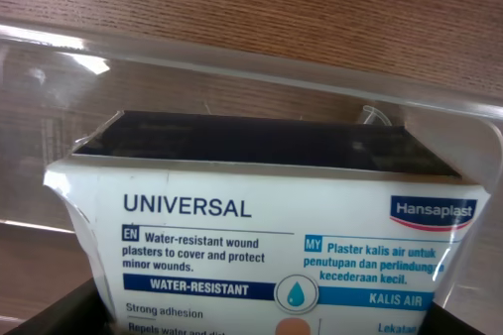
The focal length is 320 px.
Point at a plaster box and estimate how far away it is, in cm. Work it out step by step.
Location: (276, 225)
Edges: (70, 218), (461, 240)
Size in pixels = √((461 - 70)² + (240 - 218)²) = 392 px
Actual size ≈ 7.2 cm
Distance = focal length × actual size / size in pixels = 320 × 7.2 / 392 = 5.9 cm
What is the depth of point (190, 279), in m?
0.062
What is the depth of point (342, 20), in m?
0.166
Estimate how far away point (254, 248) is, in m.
0.059
